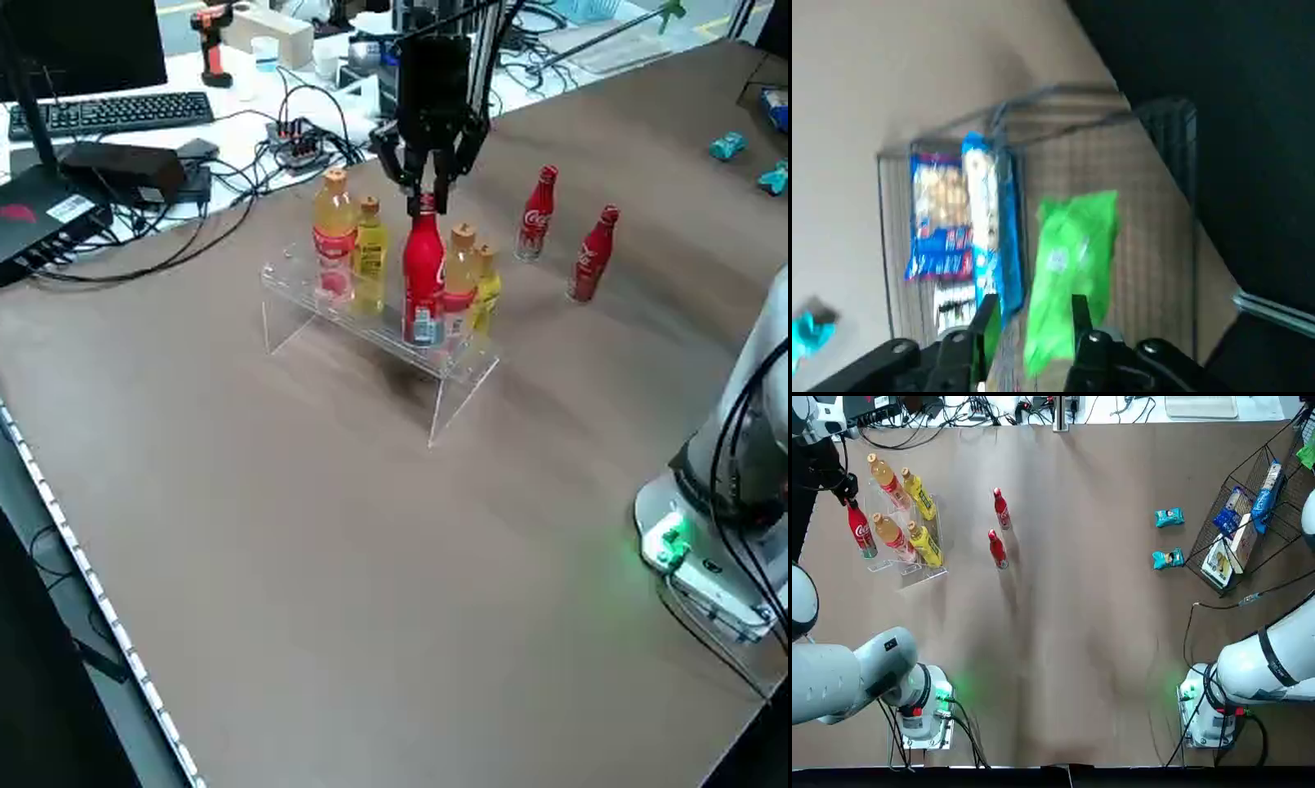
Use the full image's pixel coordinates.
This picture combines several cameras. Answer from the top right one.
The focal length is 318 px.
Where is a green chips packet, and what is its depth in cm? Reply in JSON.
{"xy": [1070, 244], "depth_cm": 20.8}
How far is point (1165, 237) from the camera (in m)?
0.755
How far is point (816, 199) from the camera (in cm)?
45.8
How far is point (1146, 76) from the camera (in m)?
0.607
